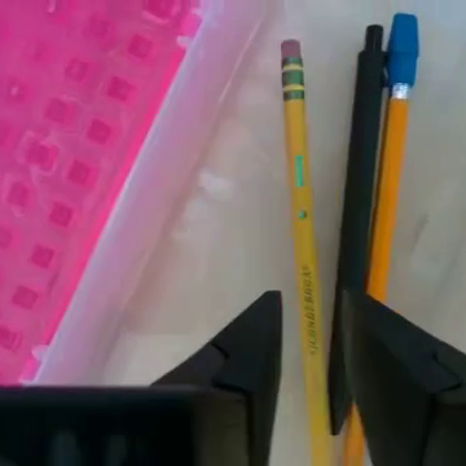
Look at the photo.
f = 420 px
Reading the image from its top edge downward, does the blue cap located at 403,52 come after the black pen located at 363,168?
no

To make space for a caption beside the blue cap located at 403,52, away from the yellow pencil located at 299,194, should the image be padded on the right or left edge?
right

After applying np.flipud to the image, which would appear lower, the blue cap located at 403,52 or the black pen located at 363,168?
the blue cap

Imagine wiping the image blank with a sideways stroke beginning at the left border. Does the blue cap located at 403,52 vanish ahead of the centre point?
no

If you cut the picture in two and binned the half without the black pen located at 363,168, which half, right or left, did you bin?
left

